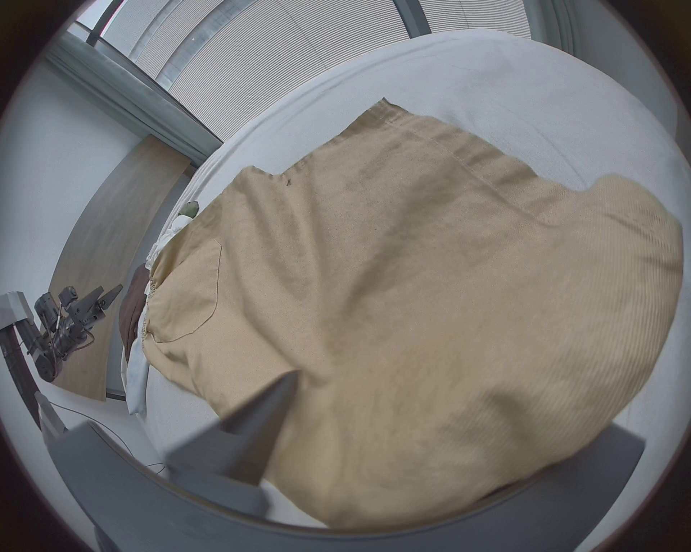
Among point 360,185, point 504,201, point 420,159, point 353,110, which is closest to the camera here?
point 504,201

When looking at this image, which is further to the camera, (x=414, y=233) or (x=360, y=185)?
(x=360, y=185)

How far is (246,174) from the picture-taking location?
170 mm

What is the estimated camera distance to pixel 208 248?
198 mm

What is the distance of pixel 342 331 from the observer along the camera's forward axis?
0.10 meters

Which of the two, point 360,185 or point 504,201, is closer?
point 504,201

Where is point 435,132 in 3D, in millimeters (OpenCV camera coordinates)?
(68, -108, 110)

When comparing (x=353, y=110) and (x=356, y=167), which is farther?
(x=353, y=110)

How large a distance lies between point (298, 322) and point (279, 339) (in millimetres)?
19

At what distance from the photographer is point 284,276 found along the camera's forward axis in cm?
13.3

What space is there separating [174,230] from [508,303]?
0.60 m

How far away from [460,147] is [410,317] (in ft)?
0.39

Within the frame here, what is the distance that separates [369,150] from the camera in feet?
0.44

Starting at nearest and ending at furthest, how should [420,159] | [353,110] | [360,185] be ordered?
1. [420,159]
2. [360,185]
3. [353,110]

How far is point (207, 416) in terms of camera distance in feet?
0.42

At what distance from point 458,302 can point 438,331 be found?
1.6cm

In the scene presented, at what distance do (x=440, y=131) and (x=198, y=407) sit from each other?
0.34m

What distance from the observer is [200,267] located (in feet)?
0.64

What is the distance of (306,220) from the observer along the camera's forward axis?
0.474ft

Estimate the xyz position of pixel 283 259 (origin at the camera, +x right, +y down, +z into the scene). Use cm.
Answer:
(-4.6, -1.3, 13.6)

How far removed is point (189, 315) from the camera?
6.97 inches

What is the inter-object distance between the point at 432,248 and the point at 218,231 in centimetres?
22.5

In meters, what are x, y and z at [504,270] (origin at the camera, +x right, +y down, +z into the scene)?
(0.071, -0.003, 0.067)
